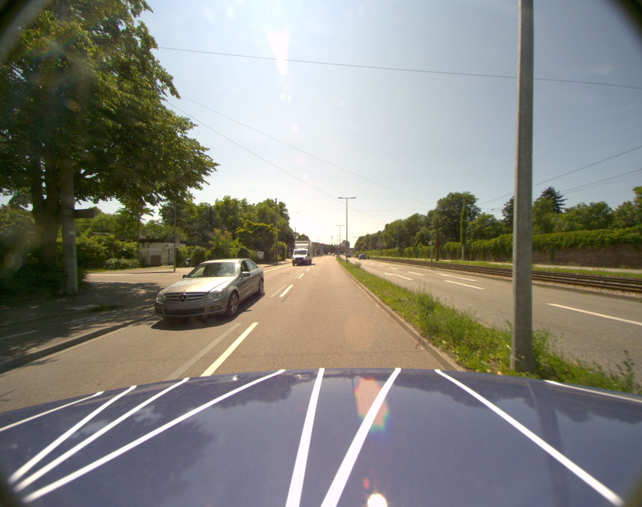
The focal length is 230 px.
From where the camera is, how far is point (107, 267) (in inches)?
878

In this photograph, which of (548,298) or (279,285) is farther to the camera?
(279,285)

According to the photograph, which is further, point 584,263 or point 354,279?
point 584,263

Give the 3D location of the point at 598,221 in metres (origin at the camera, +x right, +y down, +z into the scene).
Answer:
(66.74, -8.28, 54.52)

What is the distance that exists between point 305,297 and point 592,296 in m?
10.8

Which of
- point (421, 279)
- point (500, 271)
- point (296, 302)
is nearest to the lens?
point (296, 302)

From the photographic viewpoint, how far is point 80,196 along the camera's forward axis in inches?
366

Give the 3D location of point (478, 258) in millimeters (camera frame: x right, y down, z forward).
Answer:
(24306, 350, 35108)

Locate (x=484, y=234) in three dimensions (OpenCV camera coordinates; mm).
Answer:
(27896, -3661, 38872)

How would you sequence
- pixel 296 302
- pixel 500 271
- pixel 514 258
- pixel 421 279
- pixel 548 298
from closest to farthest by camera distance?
pixel 514 258, pixel 296 302, pixel 548 298, pixel 421 279, pixel 500 271

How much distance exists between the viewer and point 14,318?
19.3ft

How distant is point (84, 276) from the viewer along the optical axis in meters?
10.8

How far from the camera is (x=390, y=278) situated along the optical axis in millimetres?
14752

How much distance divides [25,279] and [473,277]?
72.5 ft

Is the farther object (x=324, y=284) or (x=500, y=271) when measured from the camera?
(x=500, y=271)

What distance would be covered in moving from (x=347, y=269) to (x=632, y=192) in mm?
22188

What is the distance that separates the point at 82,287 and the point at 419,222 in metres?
74.6

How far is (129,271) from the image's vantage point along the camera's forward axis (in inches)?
882

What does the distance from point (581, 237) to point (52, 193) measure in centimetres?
3615

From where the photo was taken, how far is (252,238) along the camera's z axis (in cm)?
3351

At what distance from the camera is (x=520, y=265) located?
7.96 ft

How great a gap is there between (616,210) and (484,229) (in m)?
56.0

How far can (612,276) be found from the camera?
14.2 meters
